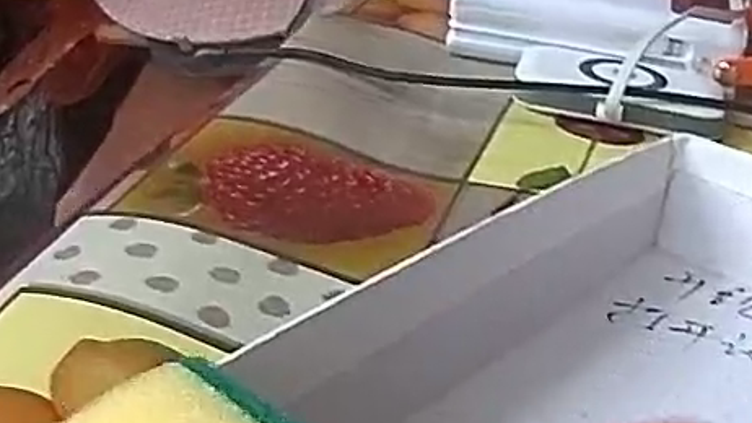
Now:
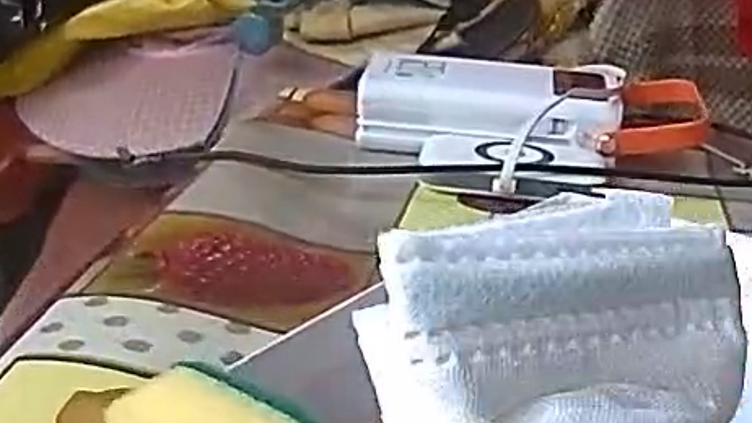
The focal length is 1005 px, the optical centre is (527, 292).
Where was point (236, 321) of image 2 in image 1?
[283, 257]
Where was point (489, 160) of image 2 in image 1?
[594, 79]
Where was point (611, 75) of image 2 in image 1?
out of view
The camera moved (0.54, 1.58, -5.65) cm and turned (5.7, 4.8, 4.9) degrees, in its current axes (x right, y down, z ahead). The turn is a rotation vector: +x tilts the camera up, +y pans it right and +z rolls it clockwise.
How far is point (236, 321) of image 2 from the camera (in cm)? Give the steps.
Match in image 1: (283, 257)
Lens distortion: too large to triangulate
Estimated depth ~ 34.5 cm
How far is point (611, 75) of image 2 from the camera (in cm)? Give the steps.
Match in image 1: out of view, so can't triangulate
Estimated depth ~ 58.1 cm
